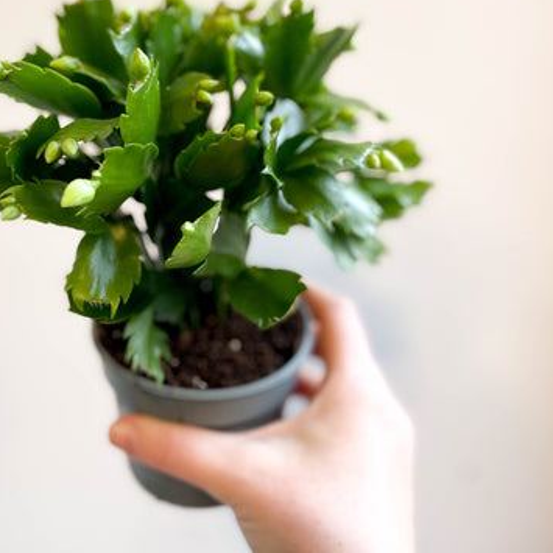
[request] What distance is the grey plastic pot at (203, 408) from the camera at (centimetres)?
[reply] 43.6 centimetres.
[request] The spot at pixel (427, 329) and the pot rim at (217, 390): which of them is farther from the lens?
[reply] The spot at pixel (427, 329).
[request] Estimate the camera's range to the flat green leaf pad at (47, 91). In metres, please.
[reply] 0.379 metres.
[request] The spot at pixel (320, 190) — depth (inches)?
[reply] 15.8 inches.
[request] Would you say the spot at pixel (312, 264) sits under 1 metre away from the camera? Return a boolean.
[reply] True
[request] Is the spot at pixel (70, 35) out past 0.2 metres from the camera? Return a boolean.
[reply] True
